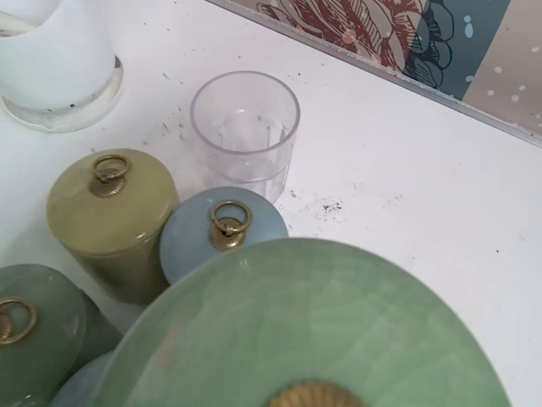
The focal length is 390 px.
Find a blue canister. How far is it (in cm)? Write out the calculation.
Pixel: (227, 218)
Endpoints: (159, 248), (271, 203)
Apparent size = sqrt((271 - 159)^2 + (248 - 203)^2) = 121 px
Real size: about 7.3 cm
Depth = focal length * real size / apparent size = 390 * 7.3 / 121 = 23.5 cm
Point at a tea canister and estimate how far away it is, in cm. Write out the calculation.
Pixel: (111, 199)
Endpoints: (46, 214), (161, 230)
Apparent size = sqrt((161 - 46)^2 + (230 - 214)^2) = 116 px
Real size: about 7.0 cm
Depth = focal length * real size / apparent size = 390 * 7.0 / 116 = 23.5 cm
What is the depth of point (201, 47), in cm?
46.8
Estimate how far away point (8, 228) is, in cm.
33.3
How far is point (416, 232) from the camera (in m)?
0.36
